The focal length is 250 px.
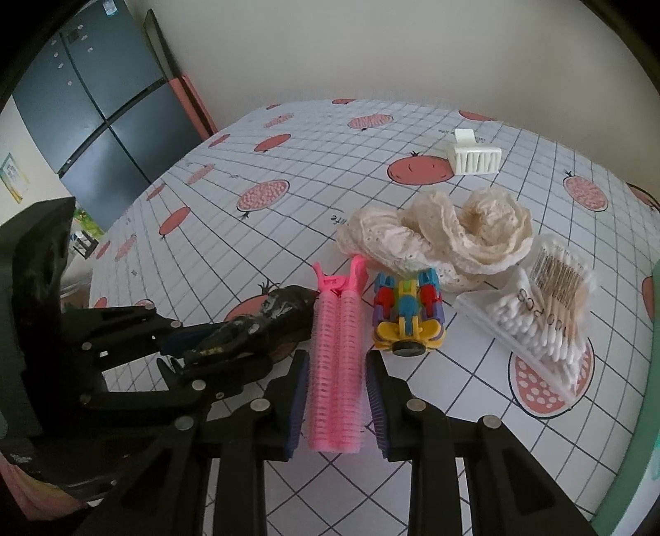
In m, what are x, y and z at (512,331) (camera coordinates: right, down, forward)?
(0.094, 0.027, 0.107)

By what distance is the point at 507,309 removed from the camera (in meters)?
0.110

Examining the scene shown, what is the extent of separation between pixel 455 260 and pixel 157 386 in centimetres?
25.2

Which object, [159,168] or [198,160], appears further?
[159,168]

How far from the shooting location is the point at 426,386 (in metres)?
0.127

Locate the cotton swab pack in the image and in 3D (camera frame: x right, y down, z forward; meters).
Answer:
(544,310), at (0.115, 0.016, 0.101)

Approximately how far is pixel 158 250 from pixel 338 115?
393 millimetres

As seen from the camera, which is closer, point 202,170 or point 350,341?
point 350,341

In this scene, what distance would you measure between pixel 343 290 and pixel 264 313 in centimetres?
4.7

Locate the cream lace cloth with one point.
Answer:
[445, 239]

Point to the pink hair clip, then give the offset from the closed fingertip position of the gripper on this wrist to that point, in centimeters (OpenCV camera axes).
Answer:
(336, 354), offset (0.1, 0.0, -0.9)

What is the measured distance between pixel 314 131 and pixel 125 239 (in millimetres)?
465

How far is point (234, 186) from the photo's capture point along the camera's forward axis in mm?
341

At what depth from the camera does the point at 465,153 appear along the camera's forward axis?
193mm

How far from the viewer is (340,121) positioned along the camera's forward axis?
1.241ft

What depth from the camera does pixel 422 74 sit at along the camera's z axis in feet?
1.015

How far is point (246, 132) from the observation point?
517mm

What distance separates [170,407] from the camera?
8.4cm

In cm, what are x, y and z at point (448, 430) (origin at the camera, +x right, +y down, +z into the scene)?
(3.4, 4.4, 5.9)

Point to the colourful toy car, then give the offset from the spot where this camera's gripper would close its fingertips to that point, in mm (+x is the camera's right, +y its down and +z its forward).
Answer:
[408, 320], offset (35, -18, -15)

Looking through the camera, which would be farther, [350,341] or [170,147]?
[170,147]
